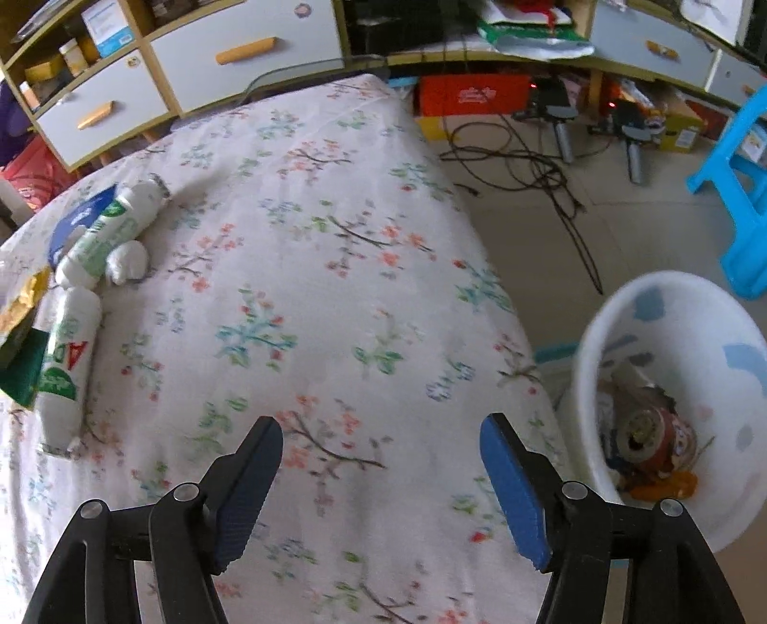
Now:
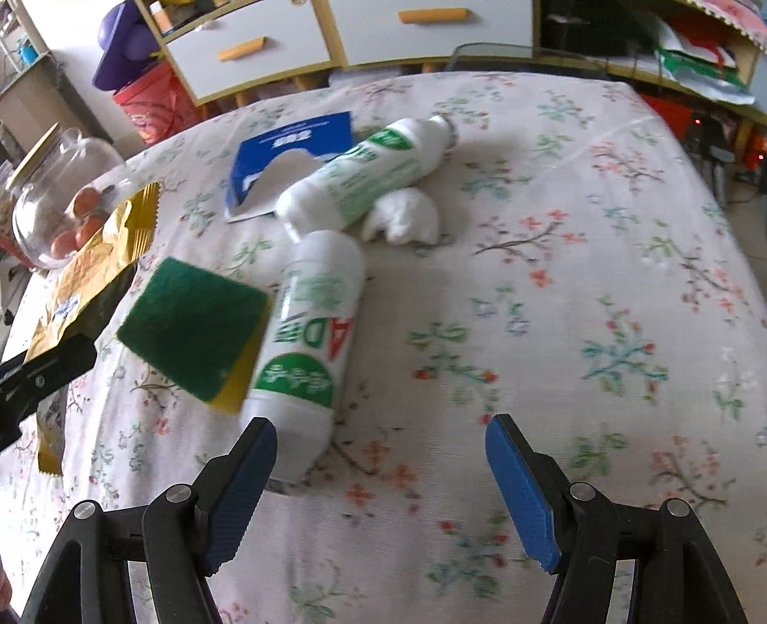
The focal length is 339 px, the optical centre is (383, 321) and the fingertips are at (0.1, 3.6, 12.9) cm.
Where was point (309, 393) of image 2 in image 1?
[58, 390]
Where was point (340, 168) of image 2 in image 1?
[84, 240]
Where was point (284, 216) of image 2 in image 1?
[60, 282]
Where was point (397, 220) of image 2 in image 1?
[114, 268]
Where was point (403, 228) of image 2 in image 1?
[118, 273]
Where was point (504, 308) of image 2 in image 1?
[172, 315]
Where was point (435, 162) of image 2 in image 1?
[152, 213]
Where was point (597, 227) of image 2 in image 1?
[257, 227]
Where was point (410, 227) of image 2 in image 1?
[121, 271]
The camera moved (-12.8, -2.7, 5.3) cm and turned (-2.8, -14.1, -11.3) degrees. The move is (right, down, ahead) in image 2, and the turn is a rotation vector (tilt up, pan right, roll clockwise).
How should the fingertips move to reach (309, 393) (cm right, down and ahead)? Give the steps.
In image 1: (58, 390)
Lens distortion: too large to triangulate
Estimated depth ≈ 11.1 cm
Right of the camera = (x - centre x) · depth / focal length = (309 - 383) · 11.1 / 339 = -2.4 cm
Down from the camera = (y - centre y) · depth / focal length = (393 - 321) · 11.1 / 339 = 2.4 cm
From the fingertips = (right, down, depth) - fingertips = (-2.4, 2.4, 11.1) - (0.1, 3.6, 12.9) = (-2.5, -1.2, -1.8) cm
If I closed now, would that point be between the fingertips? maybe
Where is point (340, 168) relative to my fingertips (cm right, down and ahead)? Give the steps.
In image 1: (84, 240)
Lens distortion: too large to triangulate
Estimated depth ≈ 15.2 cm
Right of the camera ≈ -2.1 cm
Down from the camera ≈ -7.4 cm
From the fingertips = (right, down, depth) - fingertips = (-2.1, -7.4, 15.2) - (0.1, 3.6, 12.9) = (-2.2, -11.0, 2.3) cm
If I closed now, would that point be between the fingertips? no
